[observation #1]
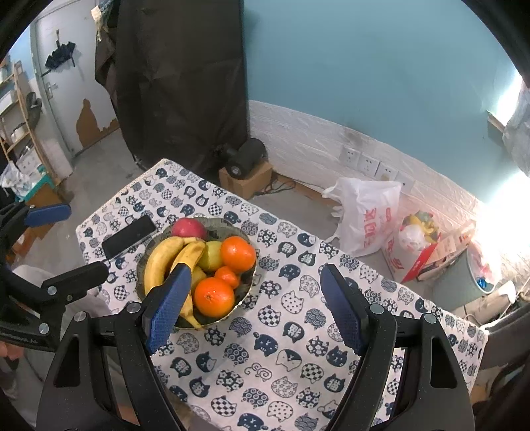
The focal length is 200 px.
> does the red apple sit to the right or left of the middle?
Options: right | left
left
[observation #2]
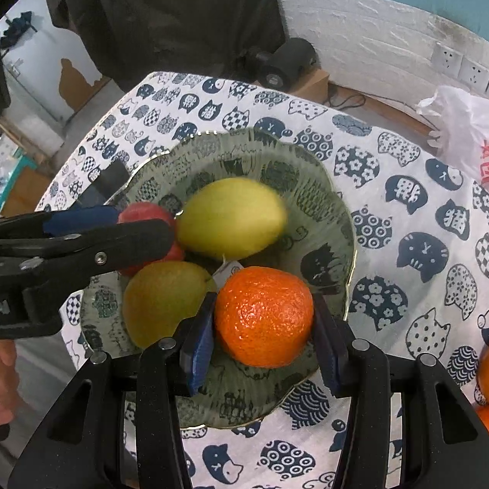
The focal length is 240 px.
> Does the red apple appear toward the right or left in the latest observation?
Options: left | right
left
